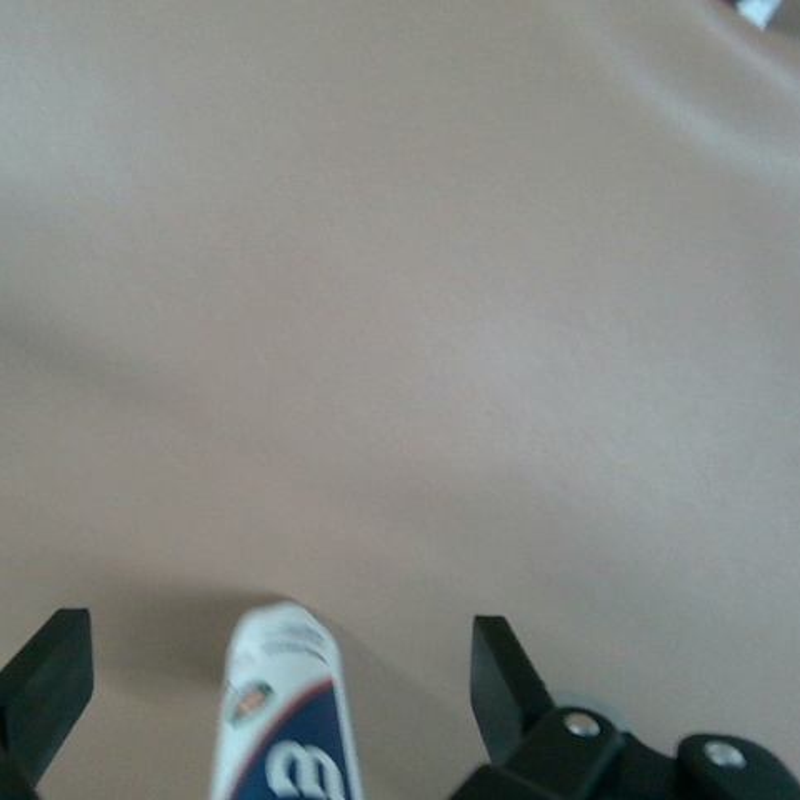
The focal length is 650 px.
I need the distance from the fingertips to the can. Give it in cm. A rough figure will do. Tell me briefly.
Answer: The fingertips are 17 centimeters from the can.
